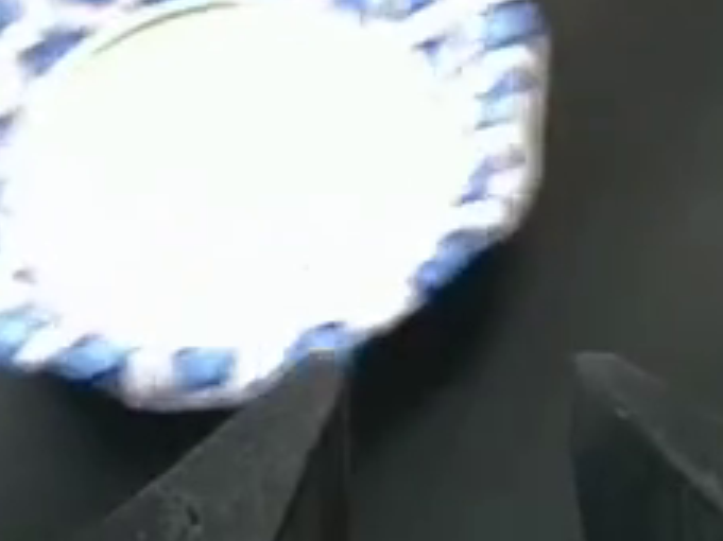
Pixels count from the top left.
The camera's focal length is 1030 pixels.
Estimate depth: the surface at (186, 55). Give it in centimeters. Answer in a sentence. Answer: The depth is 34.6 cm.
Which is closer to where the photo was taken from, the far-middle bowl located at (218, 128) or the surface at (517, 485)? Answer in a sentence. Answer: The nearer one is the surface at (517, 485).
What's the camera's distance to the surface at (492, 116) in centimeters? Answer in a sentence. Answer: The surface at (492, 116) sits about 28.4 cm away.
